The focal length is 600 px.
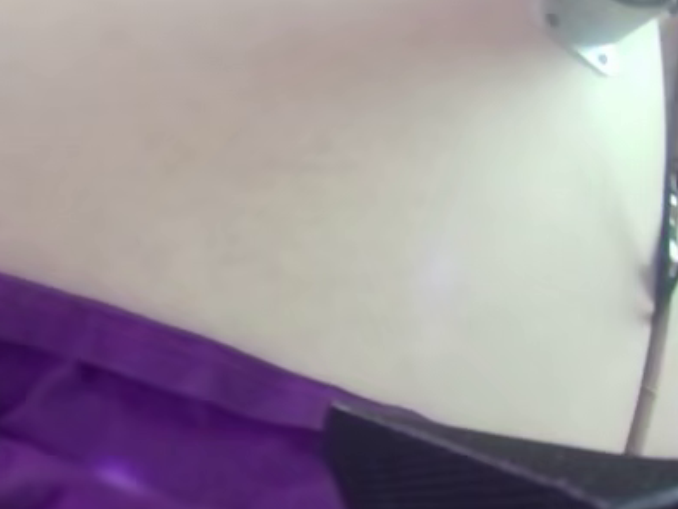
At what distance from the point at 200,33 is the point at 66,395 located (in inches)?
5.63

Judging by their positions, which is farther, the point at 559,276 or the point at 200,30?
the point at 559,276

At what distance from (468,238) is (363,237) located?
50mm

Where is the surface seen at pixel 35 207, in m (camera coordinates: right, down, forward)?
(-0.102, -0.017, 0.183)

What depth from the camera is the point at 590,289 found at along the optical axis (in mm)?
275

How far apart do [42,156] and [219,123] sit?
6.6cm

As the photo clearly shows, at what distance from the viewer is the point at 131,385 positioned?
180 millimetres

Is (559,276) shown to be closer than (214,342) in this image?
No

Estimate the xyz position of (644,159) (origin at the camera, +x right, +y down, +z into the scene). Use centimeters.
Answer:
(17.9, -5.2, 30.7)

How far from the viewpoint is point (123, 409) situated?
0.179 m

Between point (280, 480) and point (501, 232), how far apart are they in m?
0.139

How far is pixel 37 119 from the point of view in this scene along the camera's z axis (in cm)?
18.6

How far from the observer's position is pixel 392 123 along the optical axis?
24.1 cm

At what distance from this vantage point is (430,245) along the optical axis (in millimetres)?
240

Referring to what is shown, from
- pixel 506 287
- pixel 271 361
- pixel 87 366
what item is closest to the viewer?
pixel 87 366

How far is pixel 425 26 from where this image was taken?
0.256m

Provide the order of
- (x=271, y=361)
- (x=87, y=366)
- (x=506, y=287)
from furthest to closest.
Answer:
(x=506, y=287)
(x=271, y=361)
(x=87, y=366)

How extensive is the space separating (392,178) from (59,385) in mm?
147

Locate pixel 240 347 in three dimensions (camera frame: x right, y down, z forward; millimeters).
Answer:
(-34, 33, 205)

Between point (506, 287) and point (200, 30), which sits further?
point (506, 287)

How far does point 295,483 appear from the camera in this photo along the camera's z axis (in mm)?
193

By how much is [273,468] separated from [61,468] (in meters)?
0.071

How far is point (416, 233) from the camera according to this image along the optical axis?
23.8cm
